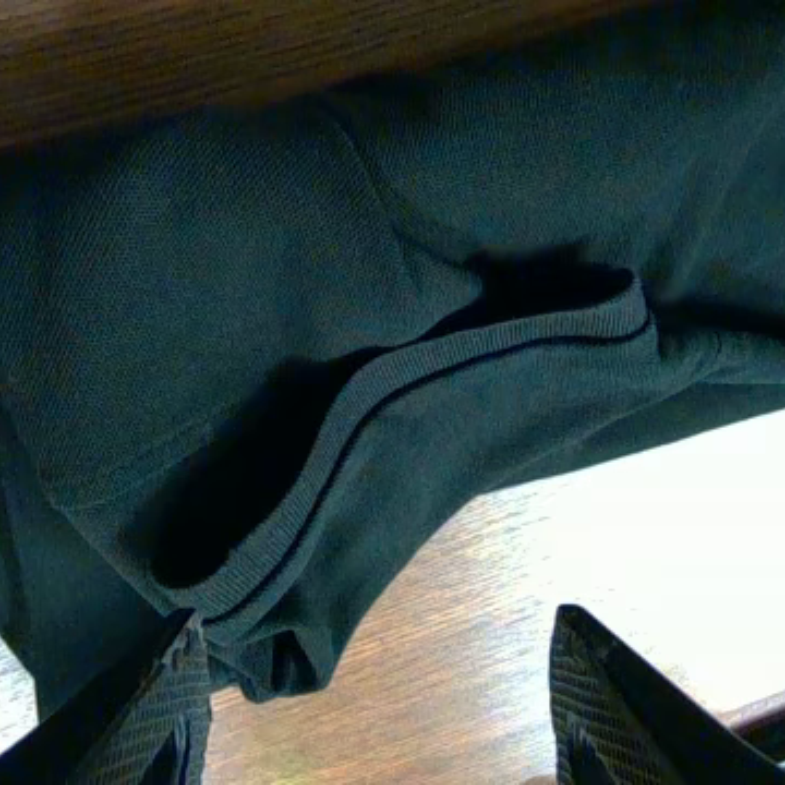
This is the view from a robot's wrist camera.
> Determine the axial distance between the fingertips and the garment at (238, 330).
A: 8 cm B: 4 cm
A
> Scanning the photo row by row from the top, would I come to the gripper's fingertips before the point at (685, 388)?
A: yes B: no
B
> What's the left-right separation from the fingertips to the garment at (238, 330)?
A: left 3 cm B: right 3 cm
A
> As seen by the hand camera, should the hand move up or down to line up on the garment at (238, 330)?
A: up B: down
A
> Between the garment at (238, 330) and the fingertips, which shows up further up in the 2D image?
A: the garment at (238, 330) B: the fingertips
A
